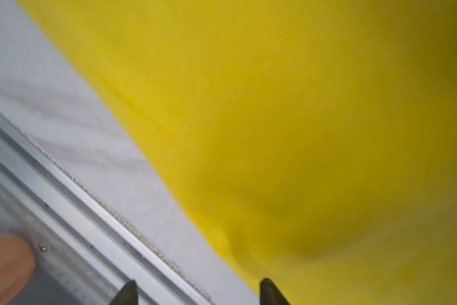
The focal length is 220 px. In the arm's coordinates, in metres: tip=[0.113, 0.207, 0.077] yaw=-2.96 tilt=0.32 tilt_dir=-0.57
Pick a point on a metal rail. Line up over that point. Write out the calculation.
Metal rail: at (63, 191)
Spot straight below the gripper: (217, 216)
Gap right in the image ≈ -0.135 m
Gap up in the image ≈ 0.006 m
Image right, in the arm's axes = (cos(yaw), sin(yaw)) = (cos(-2.96), sin(-2.96)) = (-0.984, -0.181)
Image up, in the arm's axes = (-sin(yaw), cos(yaw)) = (0.181, -0.984)
Move = gap right × image right + gap up × image up = -0.135 × (-0.984, -0.181) + 0.006 × (0.181, -0.984) = (0.134, 0.019) m
New position = tip + move = (0.113, 0.207) + (0.134, 0.019) = (0.247, 0.226) m
Length of the move = √(0.134² + 0.019²) = 0.135 m
Lined up before moving (within 0.02 m)? 0.135 ≥ 0.02, so no
